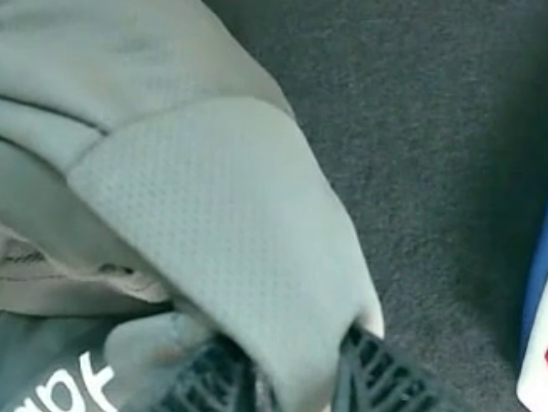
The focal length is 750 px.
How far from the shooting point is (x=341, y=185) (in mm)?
242

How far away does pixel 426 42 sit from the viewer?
0.783 ft

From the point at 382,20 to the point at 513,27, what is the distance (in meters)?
0.042

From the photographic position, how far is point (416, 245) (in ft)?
0.790

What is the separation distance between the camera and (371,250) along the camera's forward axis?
0.794ft

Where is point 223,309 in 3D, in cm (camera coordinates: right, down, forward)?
(-0.9, 1.8, 13.2)

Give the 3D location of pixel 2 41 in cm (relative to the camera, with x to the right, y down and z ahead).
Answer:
(-4.9, -3.0, 14.8)

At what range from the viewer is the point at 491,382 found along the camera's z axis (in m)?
0.241

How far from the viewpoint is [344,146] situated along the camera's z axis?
24.1 cm

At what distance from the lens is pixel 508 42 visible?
23.7 cm

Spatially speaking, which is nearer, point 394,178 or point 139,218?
point 139,218

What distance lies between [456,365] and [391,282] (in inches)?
1.39

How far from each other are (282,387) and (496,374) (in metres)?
0.134

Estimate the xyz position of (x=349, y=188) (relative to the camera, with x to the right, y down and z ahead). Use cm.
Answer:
(2.4, -0.6, 24.2)

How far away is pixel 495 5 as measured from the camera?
0.778ft

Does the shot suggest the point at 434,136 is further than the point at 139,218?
Yes

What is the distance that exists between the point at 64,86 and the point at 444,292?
143 millimetres

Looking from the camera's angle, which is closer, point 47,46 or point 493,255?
point 47,46

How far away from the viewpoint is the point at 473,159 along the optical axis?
0.239 metres

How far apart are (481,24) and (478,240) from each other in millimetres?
69

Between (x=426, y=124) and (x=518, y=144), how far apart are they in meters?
0.031
